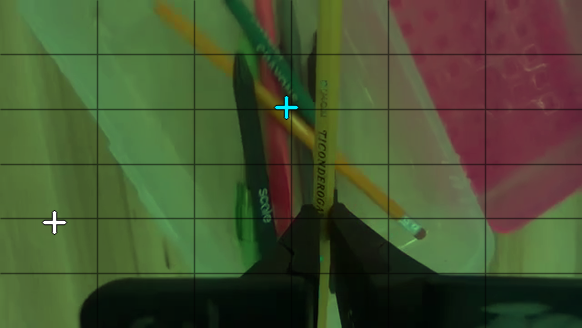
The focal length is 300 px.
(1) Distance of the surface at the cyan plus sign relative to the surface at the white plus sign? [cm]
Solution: 13.5 cm
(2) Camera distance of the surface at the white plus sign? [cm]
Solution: 15.3 cm
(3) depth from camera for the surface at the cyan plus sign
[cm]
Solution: 14.7 cm
